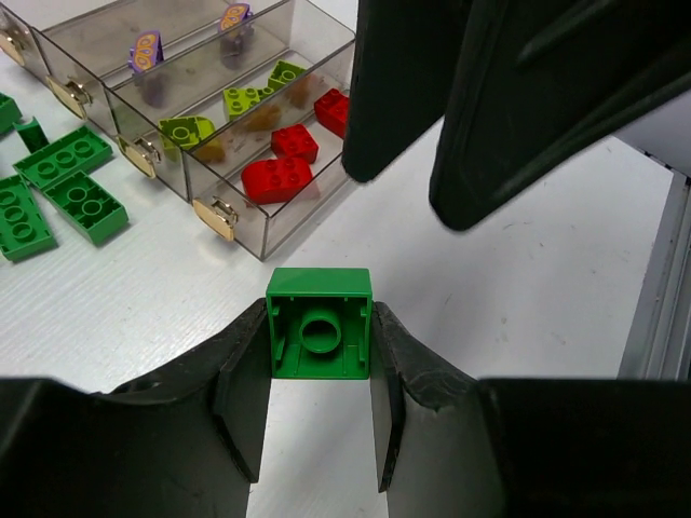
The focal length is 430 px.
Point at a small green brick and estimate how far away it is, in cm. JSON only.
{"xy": [284, 69], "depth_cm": 42.6}
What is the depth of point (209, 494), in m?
0.075
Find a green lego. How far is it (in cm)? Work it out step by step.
Position in the image: (320, 307)
Edge pixels: (319, 269), (319, 378)
Apparent span = 378 - 269 = 109 px
Actual span ≈ 3.5 cm
Depth = focal length × actual span / apparent span = 430 × 3.5 / 109 = 13.8 cm
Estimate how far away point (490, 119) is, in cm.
8.5
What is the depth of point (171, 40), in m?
0.430
